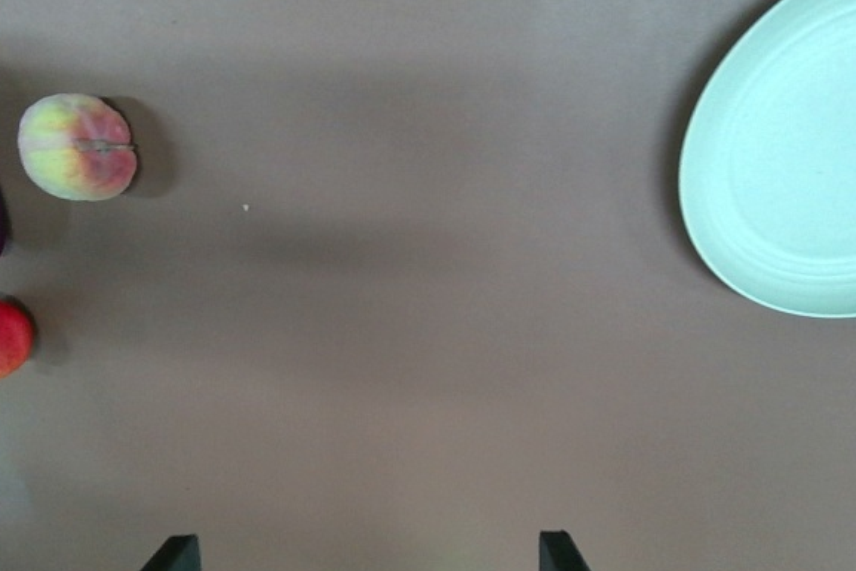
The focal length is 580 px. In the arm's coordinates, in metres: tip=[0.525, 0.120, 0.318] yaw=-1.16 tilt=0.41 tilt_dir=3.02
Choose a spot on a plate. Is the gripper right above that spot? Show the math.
Plate: pixel (779, 166)
Going straight down, the gripper lands at: (477, 228)
Error right in the image ≈ 0.199 m
Error up in the image ≈ 0.055 m
Image right, in the arm's axes = (cos(yaw), sin(yaw)) = (cos(-1.16), sin(-1.16)) = (0.399, -0.917)
Image up, in the arm's axes = (-sin(yaw), cos(yaw)) = (0.917, 0.399)
Move = error right × image right + error up × image up = 0.199 × (0.399, -0.917) + 0.055 × (0.917, 0.399) = (0.130, -0.161) m
Goal = tip + move = (0.525, 0.120) + (0.130, -0.161) = (0.655, -0.041) m
Length of the move = √(0.130² + (-0.161)²) = 0.207 m
Lined up (within 0.02 m)? 0.207 ≥ 0.02, so no
